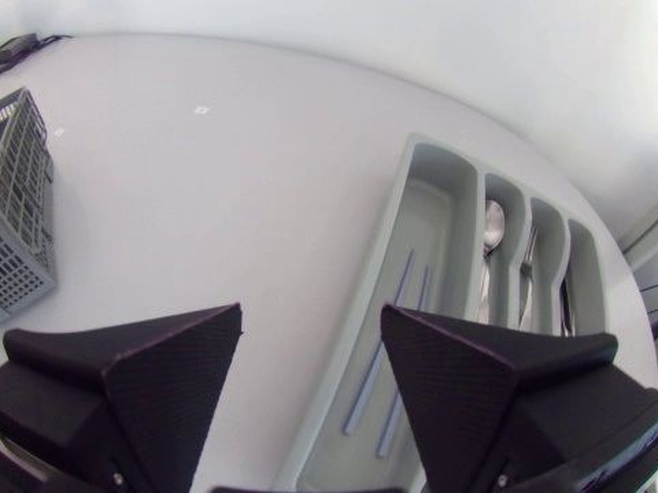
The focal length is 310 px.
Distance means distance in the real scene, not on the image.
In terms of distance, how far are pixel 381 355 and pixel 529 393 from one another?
0.645 ft

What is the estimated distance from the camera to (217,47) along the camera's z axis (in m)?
0.492

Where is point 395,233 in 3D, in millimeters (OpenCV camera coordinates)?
(66, -12, 302)

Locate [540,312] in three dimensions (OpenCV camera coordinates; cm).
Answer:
(22.7, 7.4, 27.2)

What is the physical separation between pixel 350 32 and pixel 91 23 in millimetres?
733

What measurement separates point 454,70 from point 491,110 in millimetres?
113

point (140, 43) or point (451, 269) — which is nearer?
point (451, 269)

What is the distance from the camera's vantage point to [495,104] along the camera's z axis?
507mm

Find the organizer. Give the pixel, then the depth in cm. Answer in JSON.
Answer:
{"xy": [437, 206], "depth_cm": 33.5}

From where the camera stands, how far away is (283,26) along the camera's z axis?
49.3 cm

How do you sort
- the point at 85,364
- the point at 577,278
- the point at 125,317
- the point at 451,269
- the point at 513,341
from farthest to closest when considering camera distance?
the point at 577,278 > the point at 451,269 > the point at 125,317 > the point at 513,341 > the point at 85,364

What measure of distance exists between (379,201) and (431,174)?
0.072 m

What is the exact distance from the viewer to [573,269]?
310 millimetres

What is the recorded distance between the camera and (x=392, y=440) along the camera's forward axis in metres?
0.197

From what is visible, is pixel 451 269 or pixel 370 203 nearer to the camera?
pixel 451 269

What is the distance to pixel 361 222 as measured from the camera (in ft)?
1.007

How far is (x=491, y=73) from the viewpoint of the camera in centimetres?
45.9

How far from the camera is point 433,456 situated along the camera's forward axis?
7.2 centimetres
